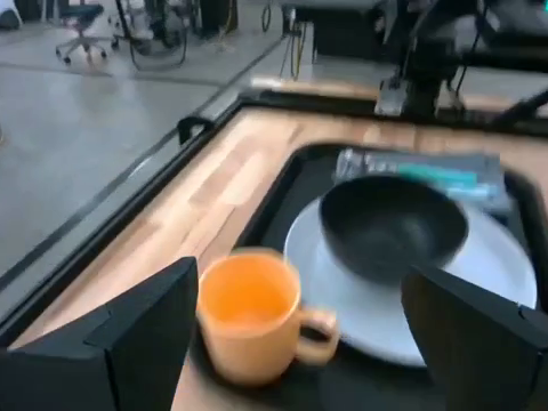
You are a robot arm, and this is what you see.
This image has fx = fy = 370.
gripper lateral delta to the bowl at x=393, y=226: 0.142 m right
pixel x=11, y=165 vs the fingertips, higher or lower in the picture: higher
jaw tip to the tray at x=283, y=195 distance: 0.439 m
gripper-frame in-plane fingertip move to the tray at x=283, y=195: 0.015 m right, then 0.113 m down
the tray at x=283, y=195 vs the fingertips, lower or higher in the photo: higher
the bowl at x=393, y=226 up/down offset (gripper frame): 0.116 m down
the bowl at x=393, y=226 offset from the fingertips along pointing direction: 0.316 m
